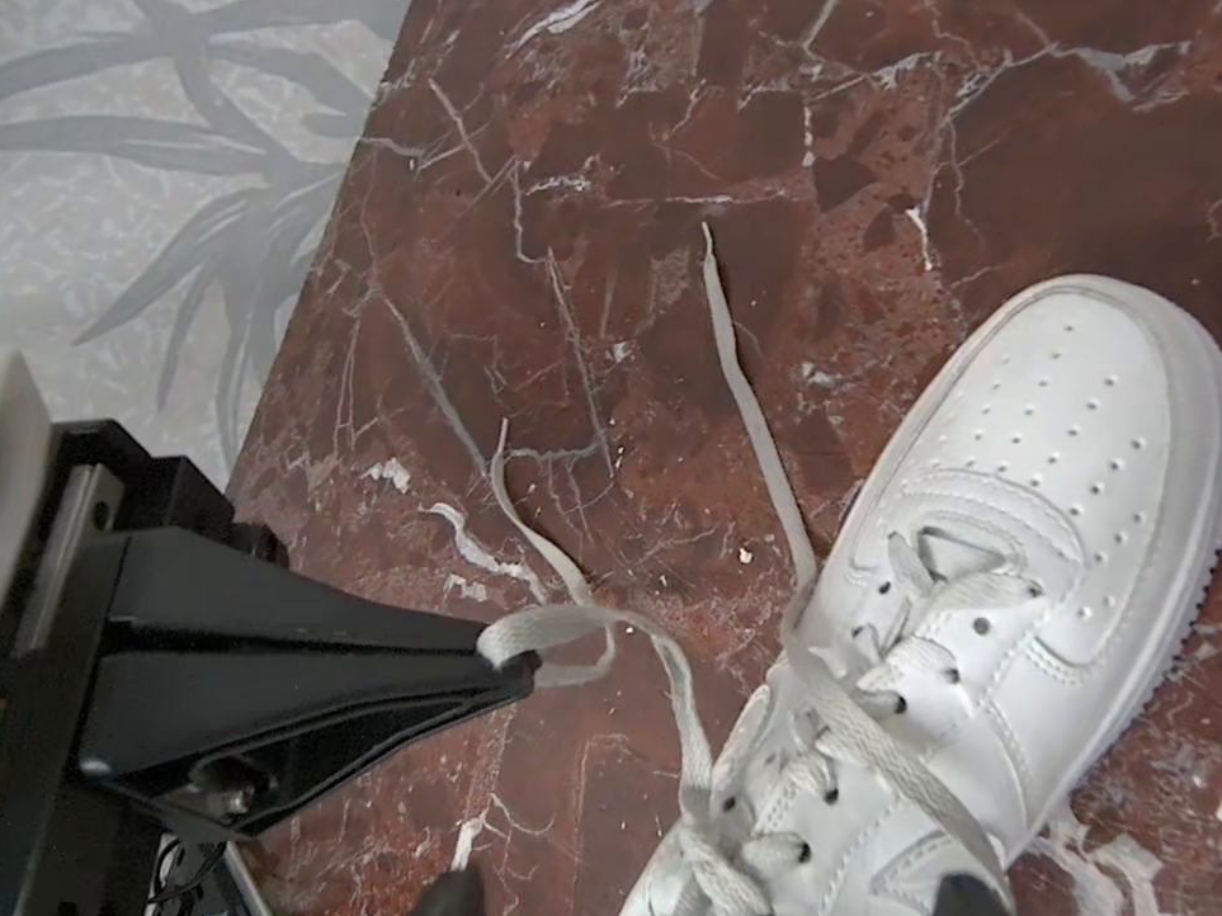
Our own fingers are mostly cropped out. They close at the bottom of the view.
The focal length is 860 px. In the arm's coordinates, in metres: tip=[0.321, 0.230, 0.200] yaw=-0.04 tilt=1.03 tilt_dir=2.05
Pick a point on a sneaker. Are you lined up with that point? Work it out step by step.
Sneaker: pixel (985, 628)
Where the gripper would land if it went straight down: (1136, 832)
Error right in the picture ≈ -0.008 m
Error up in the picture ≈ 0.044 m
Picture right, in the arm's axes = (cos(yaw), sin(yaw)) = (cos(-0.04), sin(-0.04)) = (0.999, -0.040)
Picture up, in the arm's axes = (-sin(yaw), cos(yaw)) = (0.040, 0.999)
Move = error right × picture right + error up × picture up = -0.008 × (0.999, -0.040) + 0.044 × (0.040, 0.999) = (-0.006, 0.044) m
New position = tip + move = (0.321, 0.230) + (-0.006, 0.044) = (0.315, 0.274) m
Length of the move = √((-0.006)² + 0.044²) = 0.044 m
Lined up (within 0.02 m)? 0.044 ≥ 0.02, so no
